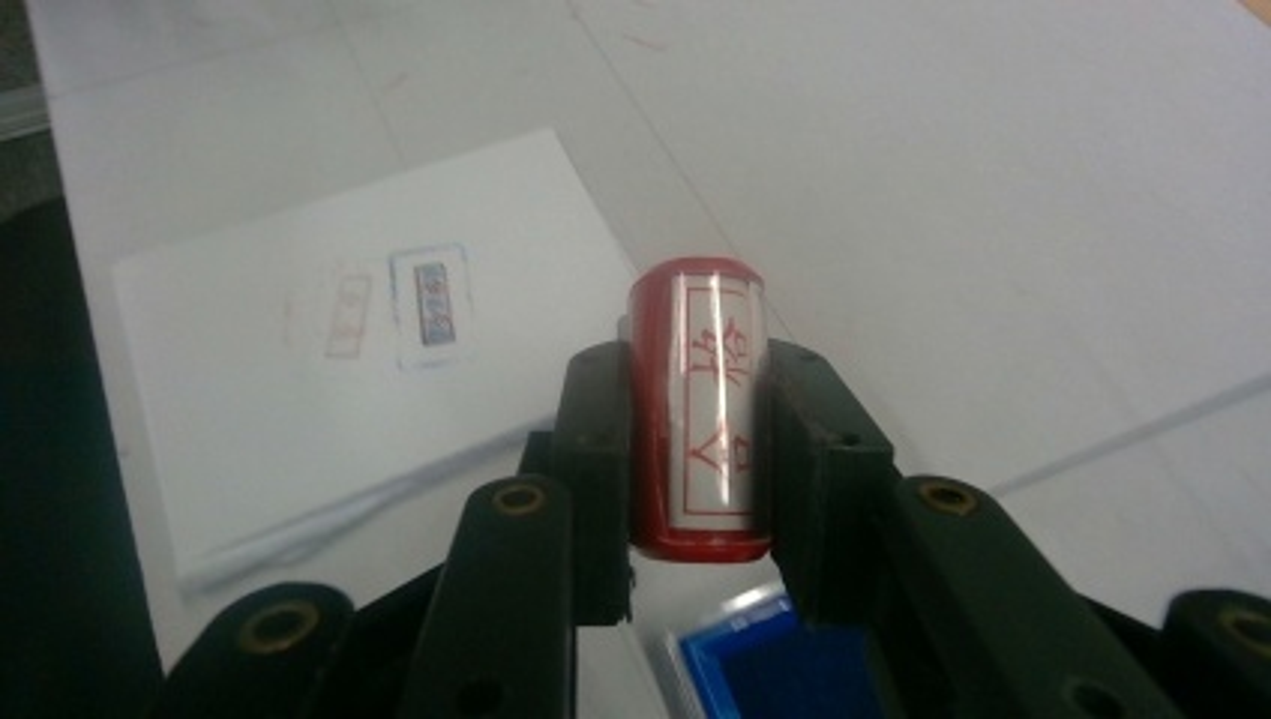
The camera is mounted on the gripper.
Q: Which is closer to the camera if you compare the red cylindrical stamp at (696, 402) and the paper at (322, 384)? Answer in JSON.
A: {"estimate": "red cylindrical stamp"}
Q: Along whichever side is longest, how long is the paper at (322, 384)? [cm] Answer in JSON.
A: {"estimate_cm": 14.7}
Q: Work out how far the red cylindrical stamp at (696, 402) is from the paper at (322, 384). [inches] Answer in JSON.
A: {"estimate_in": 5.5}
